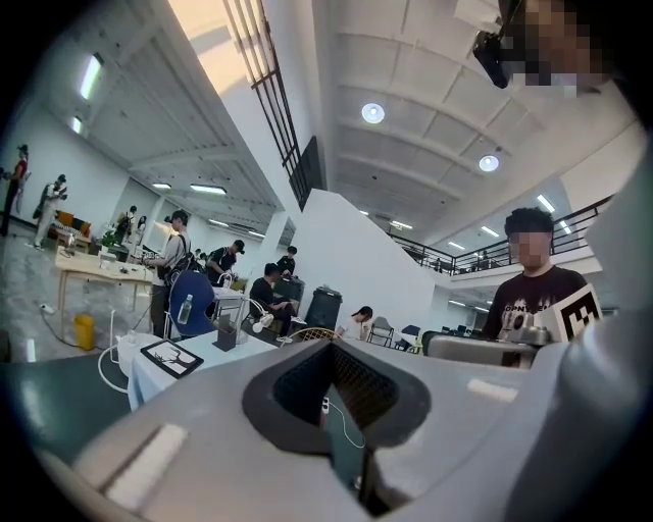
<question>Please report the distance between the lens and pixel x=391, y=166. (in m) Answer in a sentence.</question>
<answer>Pixel x=391, y=166 sits about 4.71 m away.</answer>
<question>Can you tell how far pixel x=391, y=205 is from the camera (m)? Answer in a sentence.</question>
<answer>I'd say 6.49 m.</answer>
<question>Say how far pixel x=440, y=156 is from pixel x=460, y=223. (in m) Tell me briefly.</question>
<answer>2.74 m or so.</answer>
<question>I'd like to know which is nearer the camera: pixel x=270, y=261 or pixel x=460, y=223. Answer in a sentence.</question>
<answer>Pixel x=270, y=261 is closer to the camera.</answer>
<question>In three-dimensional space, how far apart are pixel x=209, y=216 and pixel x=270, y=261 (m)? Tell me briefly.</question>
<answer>Straight line: 4.37 m.</answer>
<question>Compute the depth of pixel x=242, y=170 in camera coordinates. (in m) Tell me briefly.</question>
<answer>2.36 m or so.</answer>
